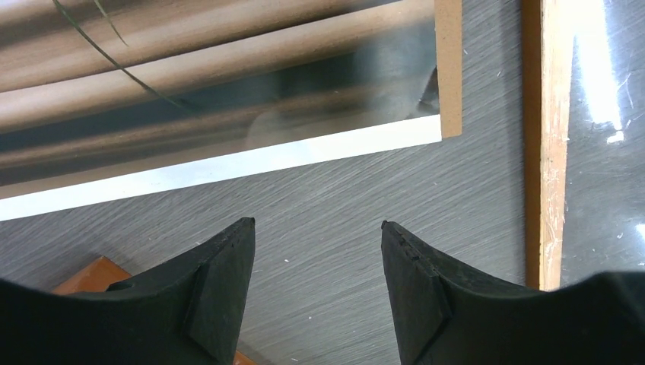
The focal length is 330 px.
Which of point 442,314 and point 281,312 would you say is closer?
point 442,314

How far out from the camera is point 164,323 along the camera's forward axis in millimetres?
64

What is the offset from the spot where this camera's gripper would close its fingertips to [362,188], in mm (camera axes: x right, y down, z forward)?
(30, -15, 79)

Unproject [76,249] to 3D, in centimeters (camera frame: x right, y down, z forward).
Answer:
(-19.7, 5.2, 26.1)

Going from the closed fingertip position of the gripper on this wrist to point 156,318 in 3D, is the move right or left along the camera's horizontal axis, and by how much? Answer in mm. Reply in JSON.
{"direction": "left", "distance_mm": 29}

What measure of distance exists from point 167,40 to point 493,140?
202 mm

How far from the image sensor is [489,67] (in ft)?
0.61

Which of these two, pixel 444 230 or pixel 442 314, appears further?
pixel 444 230

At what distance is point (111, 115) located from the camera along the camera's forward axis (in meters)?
0.20

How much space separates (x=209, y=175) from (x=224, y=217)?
0.125ft

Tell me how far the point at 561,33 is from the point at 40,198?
33.8 centimetres

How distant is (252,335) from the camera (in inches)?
12.45

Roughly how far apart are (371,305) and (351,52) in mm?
213

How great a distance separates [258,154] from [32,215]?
0.601ft

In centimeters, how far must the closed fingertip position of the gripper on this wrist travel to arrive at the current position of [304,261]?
12.4

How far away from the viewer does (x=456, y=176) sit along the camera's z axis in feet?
0.73

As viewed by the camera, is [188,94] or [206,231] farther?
[206,231]

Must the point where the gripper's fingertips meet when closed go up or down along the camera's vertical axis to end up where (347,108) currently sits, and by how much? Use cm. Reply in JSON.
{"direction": "up", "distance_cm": 6.3}

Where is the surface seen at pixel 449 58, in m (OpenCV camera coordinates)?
(0.069, -0.069, 0.179)

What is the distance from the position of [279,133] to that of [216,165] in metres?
0.05

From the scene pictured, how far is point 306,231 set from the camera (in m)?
0.25

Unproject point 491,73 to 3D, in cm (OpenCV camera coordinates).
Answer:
(9.7, -6.4, 18.7)

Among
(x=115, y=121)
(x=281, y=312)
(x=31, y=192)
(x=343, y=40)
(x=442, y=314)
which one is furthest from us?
(x=281, y=312)

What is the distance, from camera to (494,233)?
9.73 inches

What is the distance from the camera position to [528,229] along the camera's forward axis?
23.9cm

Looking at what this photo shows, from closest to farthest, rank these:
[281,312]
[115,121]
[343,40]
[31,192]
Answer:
[343,40], [115,121], [31,192], [281,312]

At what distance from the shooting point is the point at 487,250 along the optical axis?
256 millimetres
